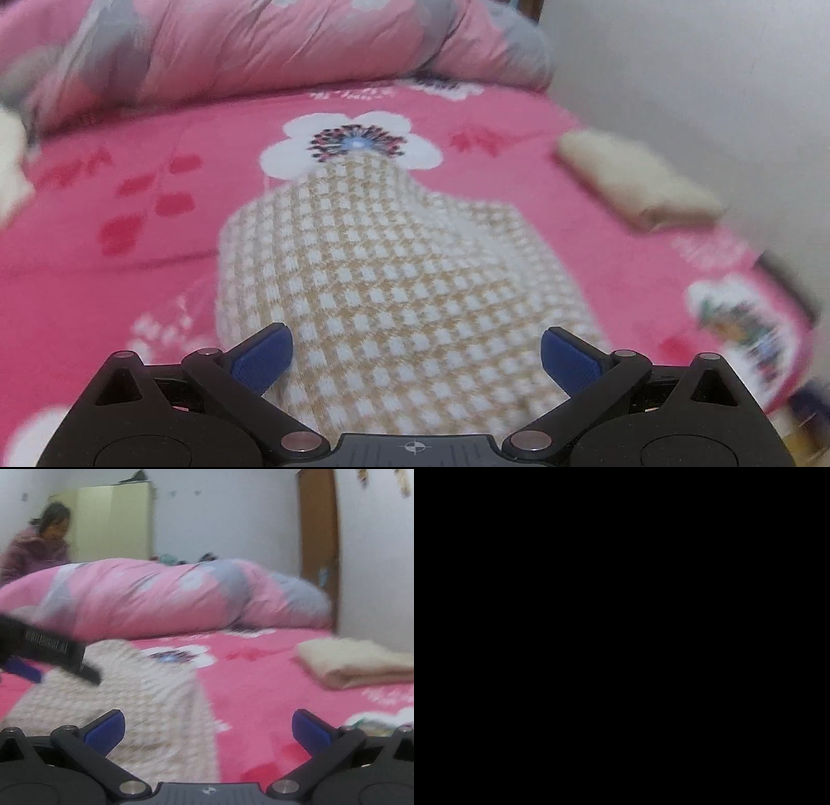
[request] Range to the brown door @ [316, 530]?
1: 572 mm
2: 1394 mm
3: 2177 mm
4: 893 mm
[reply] 3
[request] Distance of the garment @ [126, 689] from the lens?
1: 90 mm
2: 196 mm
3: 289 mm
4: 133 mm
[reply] 3
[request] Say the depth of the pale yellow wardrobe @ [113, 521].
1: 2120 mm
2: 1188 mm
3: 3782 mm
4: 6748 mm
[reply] 1
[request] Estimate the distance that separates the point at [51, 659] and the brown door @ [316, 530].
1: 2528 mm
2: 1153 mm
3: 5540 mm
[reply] 1
